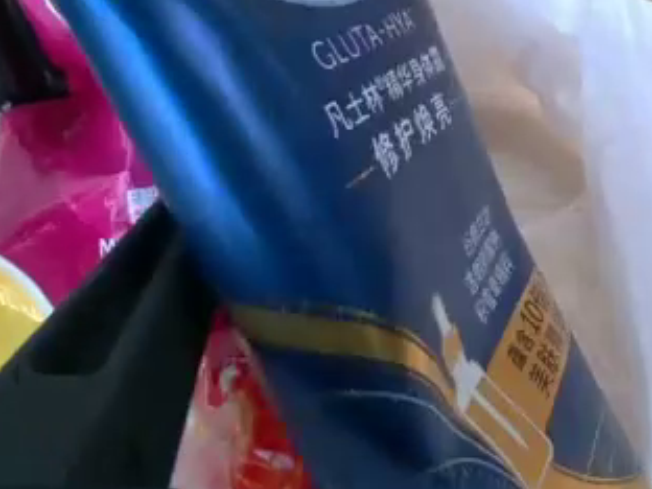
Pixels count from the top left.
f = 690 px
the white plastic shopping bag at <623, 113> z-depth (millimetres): 195
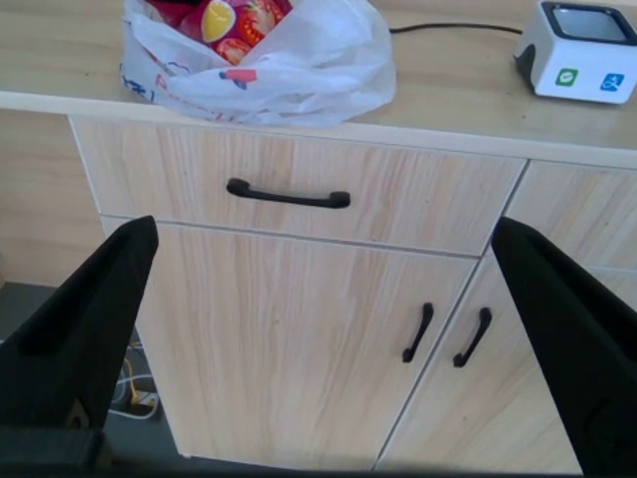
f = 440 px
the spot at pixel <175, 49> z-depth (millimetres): 368
